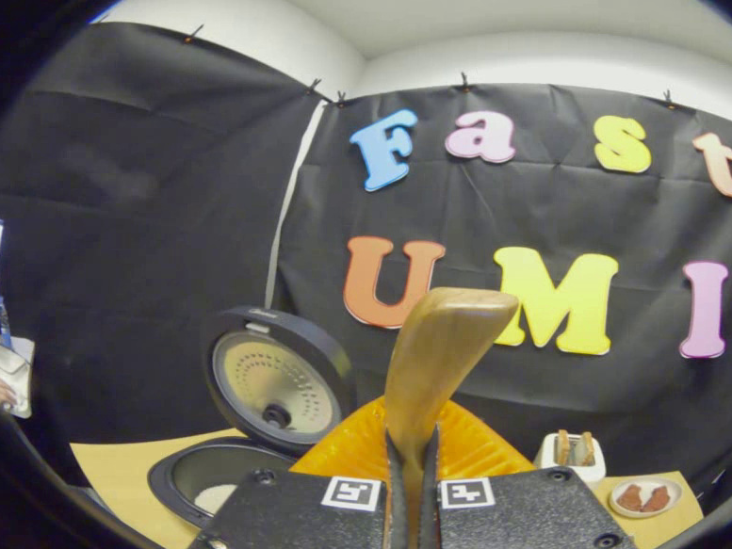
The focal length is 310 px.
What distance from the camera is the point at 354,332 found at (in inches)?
36.95

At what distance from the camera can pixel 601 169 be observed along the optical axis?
658mm

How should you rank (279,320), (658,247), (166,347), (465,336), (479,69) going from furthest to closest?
1. (479,69)
2. (166,347)
3. (658,247)
4. (279,320)
5. (465,336)

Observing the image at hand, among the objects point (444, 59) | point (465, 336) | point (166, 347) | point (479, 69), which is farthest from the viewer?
point (444, 59)

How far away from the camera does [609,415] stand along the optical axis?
521 millimetres

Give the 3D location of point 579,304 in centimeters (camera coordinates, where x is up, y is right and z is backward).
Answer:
(-9.0, 55.7, -65.0)

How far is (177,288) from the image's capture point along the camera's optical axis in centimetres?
91.6

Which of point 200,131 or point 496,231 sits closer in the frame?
point 496,231

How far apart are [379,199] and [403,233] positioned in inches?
7.12

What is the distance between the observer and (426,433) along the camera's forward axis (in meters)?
0.096

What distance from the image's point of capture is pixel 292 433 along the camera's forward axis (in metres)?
0.364

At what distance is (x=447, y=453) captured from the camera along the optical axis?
0.282 feet

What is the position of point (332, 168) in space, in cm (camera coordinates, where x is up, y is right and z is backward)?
(49.2, -14.9, -117.1)

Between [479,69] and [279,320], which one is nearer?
[279,320]

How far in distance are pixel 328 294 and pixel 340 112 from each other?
97.2 centimetres

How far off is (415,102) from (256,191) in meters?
0.760

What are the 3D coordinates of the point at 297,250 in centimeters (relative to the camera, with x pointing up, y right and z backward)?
(10.2, -26.7, -114.7)

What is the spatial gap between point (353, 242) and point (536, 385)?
74.9 centimetres

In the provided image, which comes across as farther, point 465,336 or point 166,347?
point 166,347

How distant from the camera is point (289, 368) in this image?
33.7cm

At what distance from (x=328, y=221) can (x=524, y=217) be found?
2.229 feet

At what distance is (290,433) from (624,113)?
138.1cm

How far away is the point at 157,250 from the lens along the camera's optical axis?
0.925 metres
